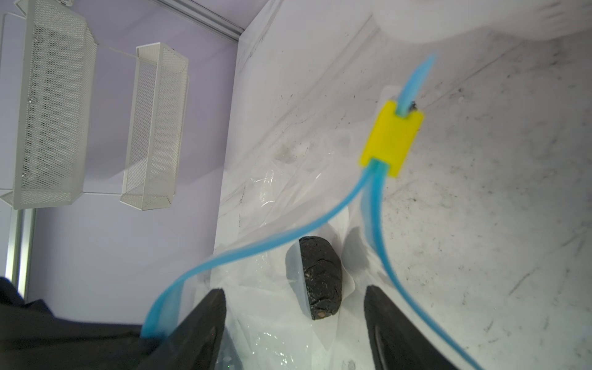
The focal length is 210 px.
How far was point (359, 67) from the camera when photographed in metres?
0.235

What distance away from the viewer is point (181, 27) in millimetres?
568

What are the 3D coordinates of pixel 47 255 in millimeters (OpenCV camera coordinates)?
(-562, 166, 478)

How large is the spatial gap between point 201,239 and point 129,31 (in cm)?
55.1

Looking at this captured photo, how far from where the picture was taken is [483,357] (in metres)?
0.133

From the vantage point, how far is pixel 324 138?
271mm

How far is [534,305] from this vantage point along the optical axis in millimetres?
118

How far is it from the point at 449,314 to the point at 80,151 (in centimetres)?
61.0

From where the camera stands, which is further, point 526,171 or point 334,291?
point 334,291

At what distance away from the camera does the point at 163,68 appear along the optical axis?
0.428m

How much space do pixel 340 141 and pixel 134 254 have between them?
2.069 ft

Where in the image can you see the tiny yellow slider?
[391,137]

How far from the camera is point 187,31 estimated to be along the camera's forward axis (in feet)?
1.891

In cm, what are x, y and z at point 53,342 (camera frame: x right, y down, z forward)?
(-8.0, 5.2, 7.0)

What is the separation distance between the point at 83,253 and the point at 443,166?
74.4 centimetres

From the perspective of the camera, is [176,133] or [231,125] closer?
[176,133]

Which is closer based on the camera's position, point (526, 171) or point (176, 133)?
point (526, 171)

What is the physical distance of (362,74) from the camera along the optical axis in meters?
0.231
